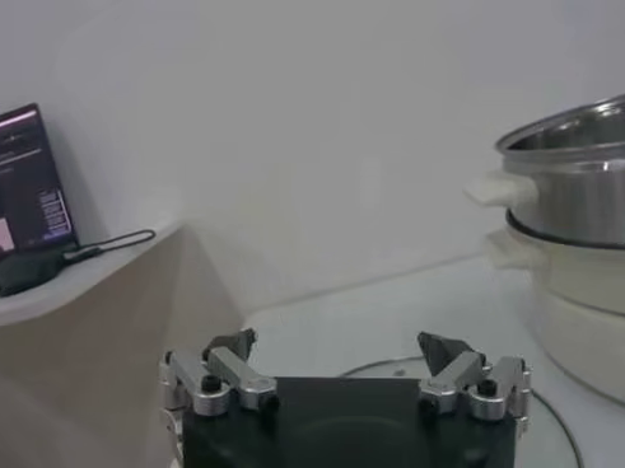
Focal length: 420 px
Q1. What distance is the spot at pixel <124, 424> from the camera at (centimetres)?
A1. 90.1 cm

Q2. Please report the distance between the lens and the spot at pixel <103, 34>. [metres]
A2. 0.695 m

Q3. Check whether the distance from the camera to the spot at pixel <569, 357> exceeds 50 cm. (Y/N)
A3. N

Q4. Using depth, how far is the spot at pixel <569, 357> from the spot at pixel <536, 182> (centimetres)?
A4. 17.0 cm

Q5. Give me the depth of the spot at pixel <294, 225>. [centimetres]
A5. 73.8 cm

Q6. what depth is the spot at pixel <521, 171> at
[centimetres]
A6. 34.8 cm

